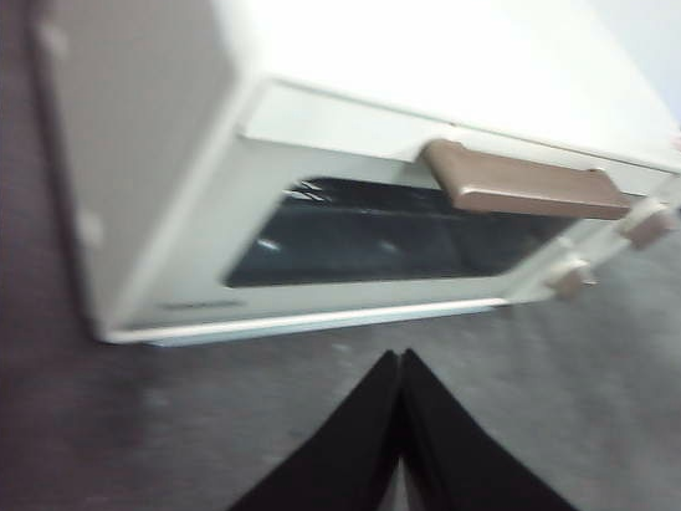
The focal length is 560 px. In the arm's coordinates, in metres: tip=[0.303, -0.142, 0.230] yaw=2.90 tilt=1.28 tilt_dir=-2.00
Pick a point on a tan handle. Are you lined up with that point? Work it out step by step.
Tan handle: at (484, 182)
Spot straight below the gripper: below the picture
Gap right in the picture ~ 0.040 m
Gap up in the picture ~ 0.102 m
Picture right, in the arm's axes = (cos(yaw), sin(yaw)) = (cos(2.90), sin(2.90)) = (-0.971, 0.239)
Picture up, in the arm's axes = (-sin(yaw), cos(yaw)) = (-0.239, -0.971)
Move = gap right * picture right + gap up * picture up = 0.040 * (-0.971, 0.239) + 0.102 * (-0.239, -0.971) = (-0.063, -0.089) m
New position = tip + move = (0.303, -0.142) + (-0.063, -0.089) = (0.240, -0.231) m
Length of the move = sqrt((-0.063)**2 + (-0.089)**2) = 0.109 m
Lined up (within 0.02 m)? 0.109 >= 0.02, so no
